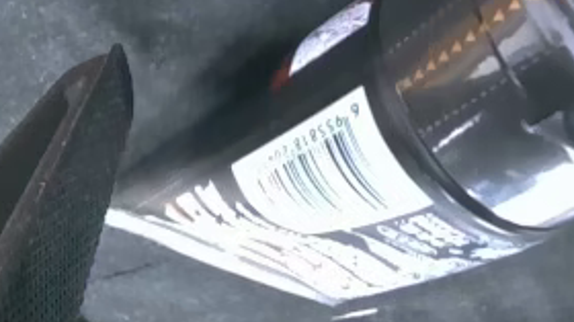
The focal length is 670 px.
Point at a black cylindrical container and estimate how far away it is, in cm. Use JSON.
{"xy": [509, 93], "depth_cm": 8.1}
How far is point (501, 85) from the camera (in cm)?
8.1
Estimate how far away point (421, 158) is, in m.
0.091
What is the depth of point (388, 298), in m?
0.194
